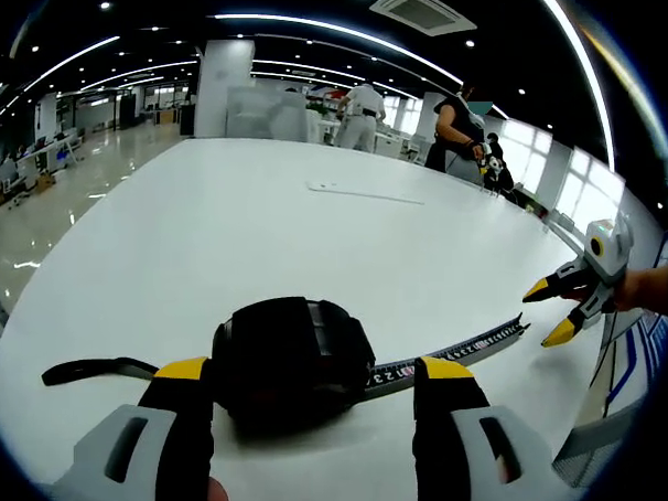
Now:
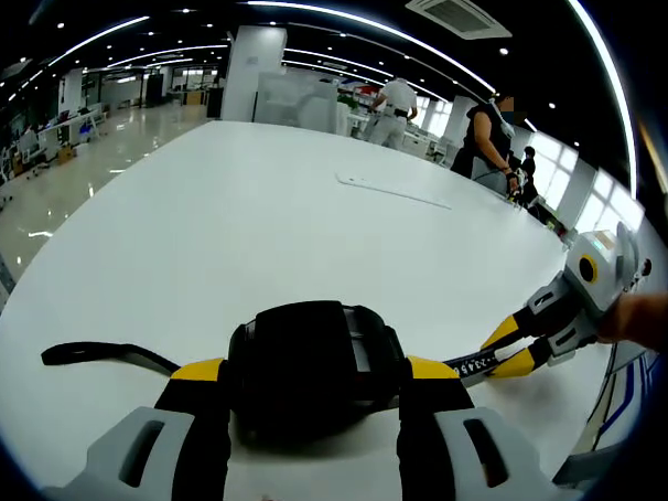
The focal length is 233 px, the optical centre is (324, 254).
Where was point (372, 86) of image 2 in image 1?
[341, 91]
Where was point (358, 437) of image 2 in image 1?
[345, 428]
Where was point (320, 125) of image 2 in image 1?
[291, 134]
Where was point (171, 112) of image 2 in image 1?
[145, 132]
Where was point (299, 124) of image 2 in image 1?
[271, 134]
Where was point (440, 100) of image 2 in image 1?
[410, 99]
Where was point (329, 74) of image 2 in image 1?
[298, 82]
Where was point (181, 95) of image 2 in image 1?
[154, 114]
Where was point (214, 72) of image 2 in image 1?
[185, 89]
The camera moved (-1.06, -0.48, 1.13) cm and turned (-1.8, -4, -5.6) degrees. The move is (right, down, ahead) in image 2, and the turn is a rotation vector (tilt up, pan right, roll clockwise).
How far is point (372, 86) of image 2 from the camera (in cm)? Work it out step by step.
In image 1: (341, 91)
Lens distortion: too large to triangulate
Estimated depth ≈ 528.6 cm
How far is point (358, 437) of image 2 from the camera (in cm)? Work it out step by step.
In image 1: (345, 428)
Lens distortion: too large to triangulate
Estimated depth ≈ 11.5 cm
